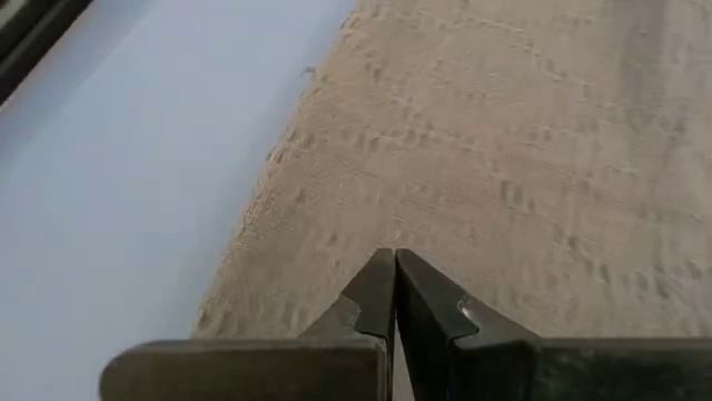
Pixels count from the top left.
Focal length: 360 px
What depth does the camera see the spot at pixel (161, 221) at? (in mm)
The spot at pixel (161, 221) sits about 155 mm away.
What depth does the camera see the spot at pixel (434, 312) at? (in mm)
The spot at pixel (434, 312) sits about 67 mm away.
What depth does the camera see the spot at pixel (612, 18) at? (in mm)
The spot at pixel (612, 18) sits about 181 mm away.
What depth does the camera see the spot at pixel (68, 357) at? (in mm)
The spot at pixel (68, 357) sits about 136 mm away.
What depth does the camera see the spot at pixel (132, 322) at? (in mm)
The spot at pixel (132, 322) sits about 141 mm away.
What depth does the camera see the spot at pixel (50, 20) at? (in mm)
The spot at pixel (50, 20) sits about 192 mm away.
